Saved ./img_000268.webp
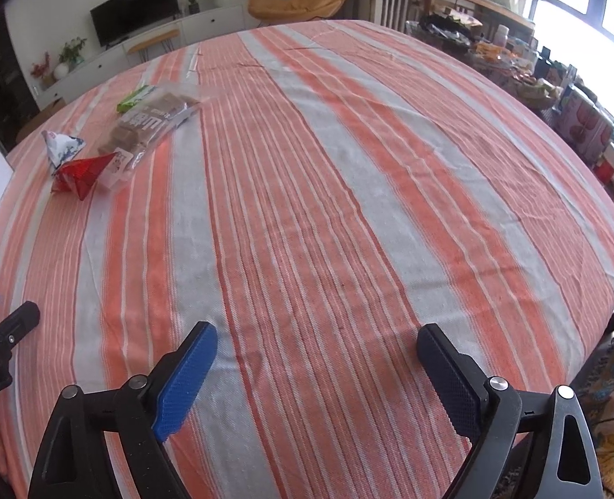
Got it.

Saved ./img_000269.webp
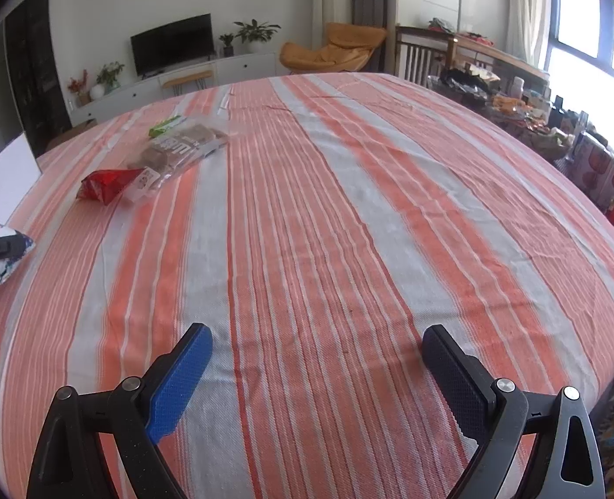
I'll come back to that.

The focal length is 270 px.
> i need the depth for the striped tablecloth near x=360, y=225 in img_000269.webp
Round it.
Close to 17cm.
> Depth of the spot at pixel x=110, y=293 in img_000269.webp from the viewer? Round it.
I'd say 13cm.
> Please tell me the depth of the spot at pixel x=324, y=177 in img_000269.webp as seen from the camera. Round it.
Its depth is about 21cm.
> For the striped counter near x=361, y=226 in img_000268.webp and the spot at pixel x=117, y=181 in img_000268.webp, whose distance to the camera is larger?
The spot at pixel x=117, y=181 in img_000268.webp.
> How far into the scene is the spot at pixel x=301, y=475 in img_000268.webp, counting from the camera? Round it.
About 8cm from the camera.
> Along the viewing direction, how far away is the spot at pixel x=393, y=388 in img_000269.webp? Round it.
The camera is 10cm from the spot at pixel x=393, y=388 in img_000269.webp.
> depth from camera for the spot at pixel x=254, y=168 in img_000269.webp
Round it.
It's about 22cm away.
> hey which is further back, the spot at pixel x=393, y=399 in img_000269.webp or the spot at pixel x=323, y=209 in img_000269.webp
The farther one is the spot at pixel x=323, y=209 in img_000269.webp.
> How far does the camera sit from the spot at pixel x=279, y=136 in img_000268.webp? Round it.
Approximately 19cm.
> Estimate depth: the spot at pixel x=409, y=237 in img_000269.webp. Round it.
Around 16cm.
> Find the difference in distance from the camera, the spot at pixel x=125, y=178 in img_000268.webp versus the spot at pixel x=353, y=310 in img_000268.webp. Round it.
5cm.
